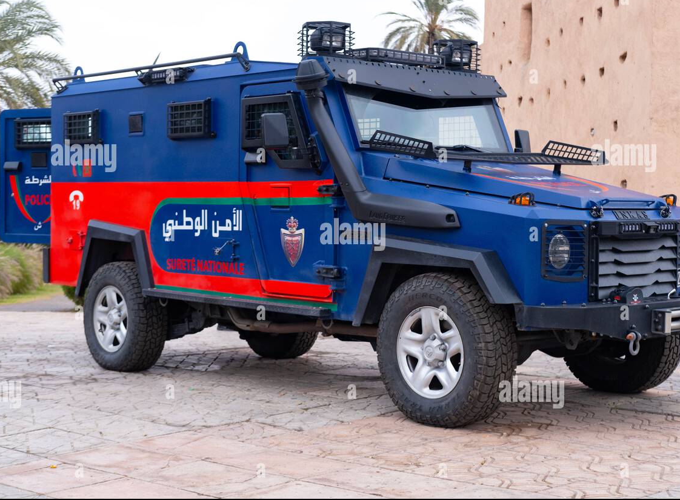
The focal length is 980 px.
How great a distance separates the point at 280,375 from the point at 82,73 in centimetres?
391

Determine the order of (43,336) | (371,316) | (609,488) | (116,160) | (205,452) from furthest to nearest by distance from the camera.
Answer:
(43,336) → (116,160) → (371,316) → (205,452) → (609,488)

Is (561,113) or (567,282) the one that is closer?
(567,282)

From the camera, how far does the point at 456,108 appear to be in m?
8.25

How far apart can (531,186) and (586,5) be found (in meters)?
11.8

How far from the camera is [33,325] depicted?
14664 millimetres

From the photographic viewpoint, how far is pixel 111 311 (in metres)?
9.74

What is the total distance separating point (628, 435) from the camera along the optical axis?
6.67 m

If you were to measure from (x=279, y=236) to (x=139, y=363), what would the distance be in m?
2.28

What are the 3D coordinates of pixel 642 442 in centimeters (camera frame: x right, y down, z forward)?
(200, 127, 646)

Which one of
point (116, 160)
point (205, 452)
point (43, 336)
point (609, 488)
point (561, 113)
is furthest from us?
point (561, 113)

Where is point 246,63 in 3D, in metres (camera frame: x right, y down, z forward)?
(-0.80, -1.60, 8.46)

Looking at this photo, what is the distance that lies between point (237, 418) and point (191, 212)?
2345 mm

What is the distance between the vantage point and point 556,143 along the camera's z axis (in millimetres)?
7877

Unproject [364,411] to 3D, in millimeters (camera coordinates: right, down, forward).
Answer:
(189, 1246, 7549)

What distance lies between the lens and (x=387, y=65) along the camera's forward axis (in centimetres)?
793

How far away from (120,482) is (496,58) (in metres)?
19.9

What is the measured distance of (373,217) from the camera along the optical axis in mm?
7220

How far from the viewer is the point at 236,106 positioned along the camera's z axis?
8.48m

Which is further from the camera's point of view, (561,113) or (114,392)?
(561,113)

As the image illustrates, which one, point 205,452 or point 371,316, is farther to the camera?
point 371,316

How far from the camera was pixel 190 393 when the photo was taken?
845cm

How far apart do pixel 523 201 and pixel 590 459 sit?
68.0 inches
